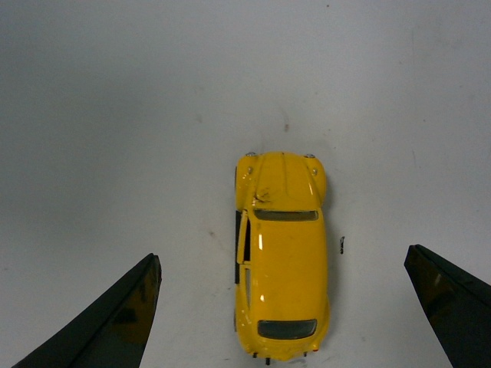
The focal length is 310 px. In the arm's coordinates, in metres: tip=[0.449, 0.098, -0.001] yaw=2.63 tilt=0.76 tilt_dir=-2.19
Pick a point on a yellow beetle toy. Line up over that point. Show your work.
Yellow beetle toy: pixel (283, 261)
Going straight down, the gripper lands at: (255, 257)
Error right in the picture ≈ 0.011 m
Error up in the picture ≈ -0.002 m
Picture right, in the arm's axes = (cos(yaw), sin(yaw)) = (cos(2.63), sin(2.63)) = (-0.872, 0.490)
Picture up, in the arm's axes = (-sin(yaw), cos(yaw)) = (-0.490, -0.872)
Move = error right * picture right + error up * picture up = 0.011 * (-0.872, 0.490) + (-0.002) * (-0.490, -0.872) = (-0.009, 0.007) m
New position = tip + move = (0.449, 0.098) + (-0.009, 0.007) = (0.440, 0.105) m
Distance to move = sqrt((-0.009)^2 + 0.007^2) = 0.011 m
Already lined up (within 0.02 m)? 0.011 < 0.02, so yes
